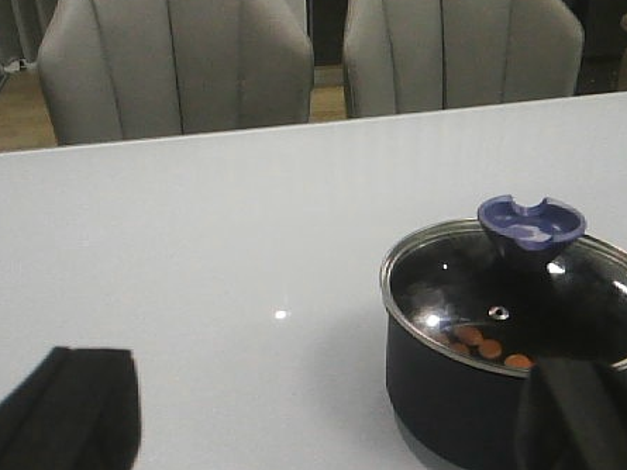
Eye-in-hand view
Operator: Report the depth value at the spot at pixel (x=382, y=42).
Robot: 1.28 metres
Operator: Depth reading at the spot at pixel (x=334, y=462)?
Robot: 0.42 metres
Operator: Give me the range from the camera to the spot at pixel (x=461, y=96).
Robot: 1.39 metres
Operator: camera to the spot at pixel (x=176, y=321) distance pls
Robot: 0.55 metres
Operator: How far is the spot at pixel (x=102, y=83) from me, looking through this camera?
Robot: 1.22 metres
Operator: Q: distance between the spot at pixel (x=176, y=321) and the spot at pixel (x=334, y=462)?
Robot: 0.19 metres
